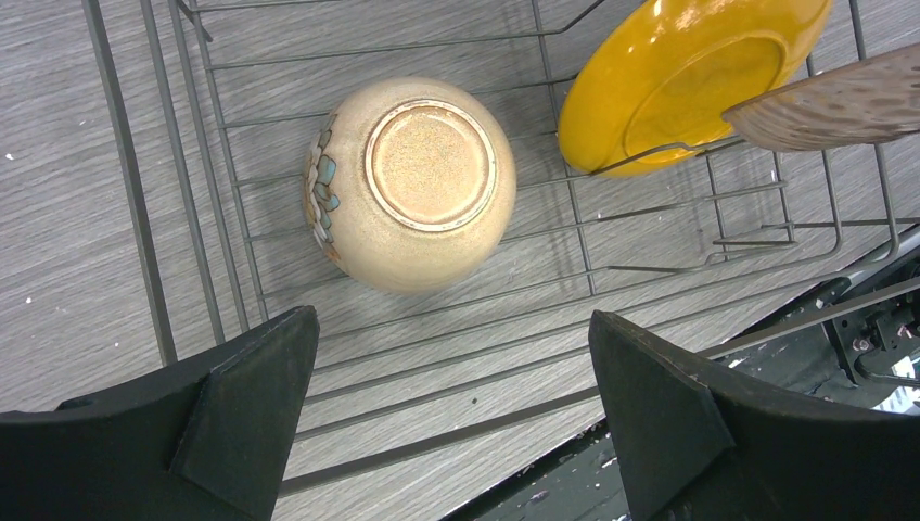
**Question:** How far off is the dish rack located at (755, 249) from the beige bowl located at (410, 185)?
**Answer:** About 0.295 metres

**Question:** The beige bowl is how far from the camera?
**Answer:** About 0.203 metres

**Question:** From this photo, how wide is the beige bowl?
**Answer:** About 0.098 metres

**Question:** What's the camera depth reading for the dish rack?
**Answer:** About 0.359 metres

